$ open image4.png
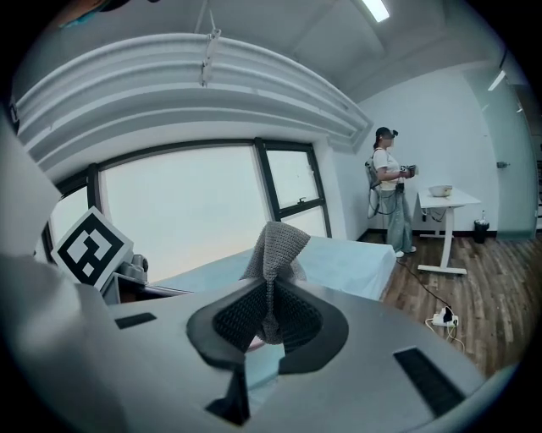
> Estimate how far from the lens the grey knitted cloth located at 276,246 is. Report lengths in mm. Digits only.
106
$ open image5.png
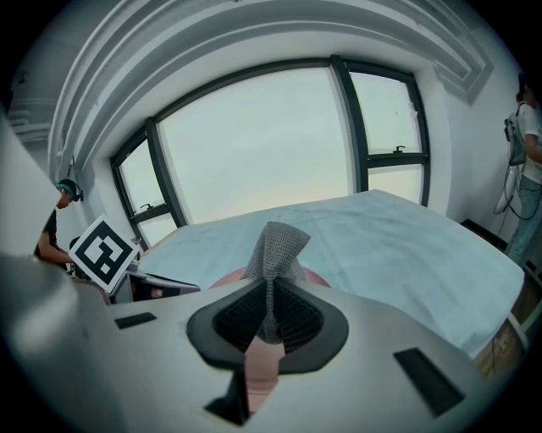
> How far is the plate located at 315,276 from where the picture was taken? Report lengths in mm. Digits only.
210
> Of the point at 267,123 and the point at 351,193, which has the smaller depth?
point at 267,123
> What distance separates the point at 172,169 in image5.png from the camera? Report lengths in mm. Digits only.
1040
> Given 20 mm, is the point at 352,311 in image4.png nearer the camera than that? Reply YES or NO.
NO
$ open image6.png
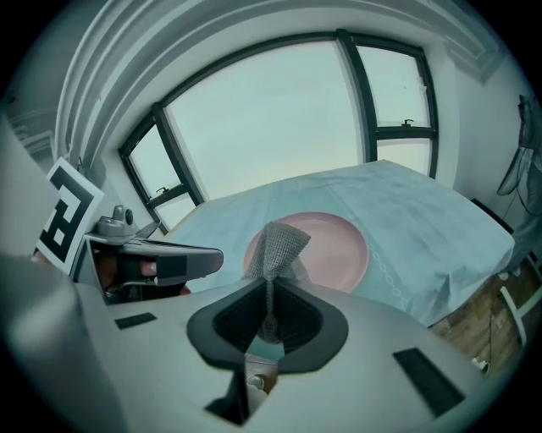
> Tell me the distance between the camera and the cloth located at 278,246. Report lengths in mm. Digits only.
108
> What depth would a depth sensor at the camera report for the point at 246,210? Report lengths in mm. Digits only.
562
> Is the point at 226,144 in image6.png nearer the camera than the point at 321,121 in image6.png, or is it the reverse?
point at 321,121 in image6.png
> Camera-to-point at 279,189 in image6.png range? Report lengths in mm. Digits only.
669
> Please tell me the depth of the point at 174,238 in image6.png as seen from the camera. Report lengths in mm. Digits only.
543
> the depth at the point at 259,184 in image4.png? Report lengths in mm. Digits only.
1403
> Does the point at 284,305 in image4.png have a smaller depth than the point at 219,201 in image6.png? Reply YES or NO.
YES
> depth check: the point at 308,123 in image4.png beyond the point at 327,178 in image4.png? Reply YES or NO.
NO
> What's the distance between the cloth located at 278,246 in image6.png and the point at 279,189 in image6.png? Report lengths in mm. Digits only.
585
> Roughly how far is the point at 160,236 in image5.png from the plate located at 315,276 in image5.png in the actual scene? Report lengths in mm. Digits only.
1827
